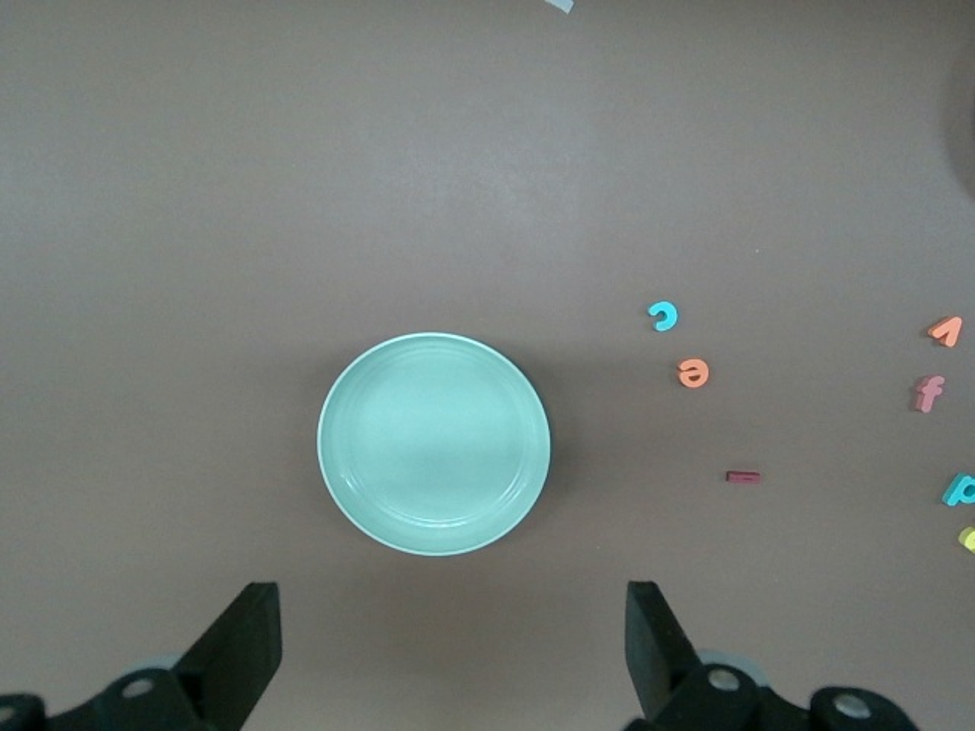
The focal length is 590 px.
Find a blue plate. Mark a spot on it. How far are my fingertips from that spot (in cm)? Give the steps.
Where the fingertips would meet: pixel (455, 595), depth ≈ 16.4 cm
Blue plate: pixel (434, 445), depth ≈ 52.3 cm
Ahead = object depth - fingertip depth = 52.3 - 16.4 = 35.9 cm
Right of the fingertips ≈ -4.0 cm
Down from the fingertips ≈ 0.2 cm
Total distance = √(ahead² + right² + down²) = √(35.9² + (-4.0)² + 0.2²) = 36.1 cm
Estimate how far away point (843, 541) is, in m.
0.541
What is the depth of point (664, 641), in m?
0.119
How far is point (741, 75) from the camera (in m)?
0.467
